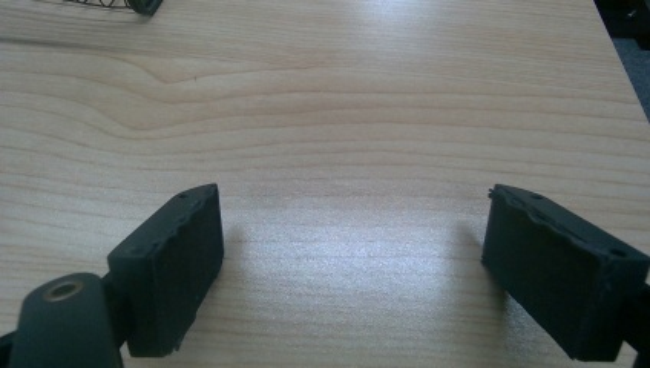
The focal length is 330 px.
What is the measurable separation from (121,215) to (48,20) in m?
0.119

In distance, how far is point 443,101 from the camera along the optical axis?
0.440 feet

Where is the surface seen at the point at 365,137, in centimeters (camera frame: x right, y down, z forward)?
(1.6, -1.7, 12.6)

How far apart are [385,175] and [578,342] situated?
0.070 metres

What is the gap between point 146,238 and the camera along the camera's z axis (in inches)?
2.53

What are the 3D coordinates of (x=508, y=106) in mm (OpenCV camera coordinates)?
(74, -31, 133)

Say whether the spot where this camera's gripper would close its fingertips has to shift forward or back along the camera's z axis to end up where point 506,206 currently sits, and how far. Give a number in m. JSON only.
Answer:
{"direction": "back", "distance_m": 0.032}

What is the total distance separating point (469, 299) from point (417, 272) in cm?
1.7

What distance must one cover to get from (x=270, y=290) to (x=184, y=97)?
0.283 ft

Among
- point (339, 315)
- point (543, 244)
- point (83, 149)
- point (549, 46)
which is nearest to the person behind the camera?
point (543, 244)

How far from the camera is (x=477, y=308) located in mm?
98

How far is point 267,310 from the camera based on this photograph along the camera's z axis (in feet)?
0.319

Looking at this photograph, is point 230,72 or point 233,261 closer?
point 233,261

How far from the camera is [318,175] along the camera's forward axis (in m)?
0.118

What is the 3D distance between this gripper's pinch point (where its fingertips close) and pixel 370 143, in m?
0.026

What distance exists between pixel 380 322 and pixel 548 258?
48 millimetres

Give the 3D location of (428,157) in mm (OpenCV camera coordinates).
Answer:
(38, -10, 122)

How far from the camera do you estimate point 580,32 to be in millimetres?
154

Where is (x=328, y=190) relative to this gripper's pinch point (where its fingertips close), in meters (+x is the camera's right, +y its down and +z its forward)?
(-0.007, -0.004, 0.003)

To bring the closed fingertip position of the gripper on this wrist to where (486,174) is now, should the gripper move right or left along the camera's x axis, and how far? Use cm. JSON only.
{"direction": "right", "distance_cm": 4.9}

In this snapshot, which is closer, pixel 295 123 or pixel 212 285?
pixel 212 285

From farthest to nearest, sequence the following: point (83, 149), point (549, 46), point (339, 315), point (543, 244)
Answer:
1. point (549, 46)
2. point (83, 149)
3. point (339, 315)
4. point (543, 244)

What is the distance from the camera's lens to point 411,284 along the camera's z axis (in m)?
0.101

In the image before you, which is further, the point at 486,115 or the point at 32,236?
the point at 486,115

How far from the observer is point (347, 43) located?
150mm

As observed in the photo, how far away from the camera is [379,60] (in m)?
0.145

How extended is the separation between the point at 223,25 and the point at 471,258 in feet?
0.477
